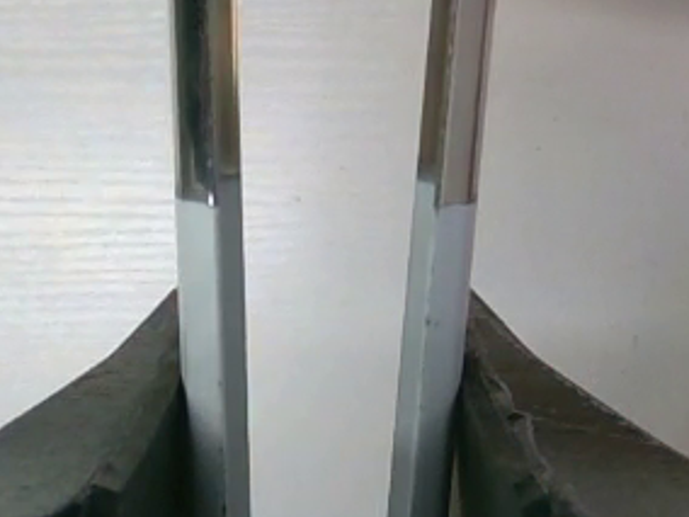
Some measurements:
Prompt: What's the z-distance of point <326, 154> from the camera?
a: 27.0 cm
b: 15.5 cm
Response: a

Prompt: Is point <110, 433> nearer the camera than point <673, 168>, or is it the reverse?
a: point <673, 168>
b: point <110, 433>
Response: b

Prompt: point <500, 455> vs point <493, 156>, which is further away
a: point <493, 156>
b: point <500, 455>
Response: a

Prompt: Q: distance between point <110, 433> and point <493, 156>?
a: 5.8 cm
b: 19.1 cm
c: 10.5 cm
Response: b

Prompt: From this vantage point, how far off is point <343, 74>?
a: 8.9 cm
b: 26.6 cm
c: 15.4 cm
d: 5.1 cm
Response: b

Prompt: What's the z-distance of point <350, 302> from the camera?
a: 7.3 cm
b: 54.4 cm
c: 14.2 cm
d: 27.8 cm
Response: d

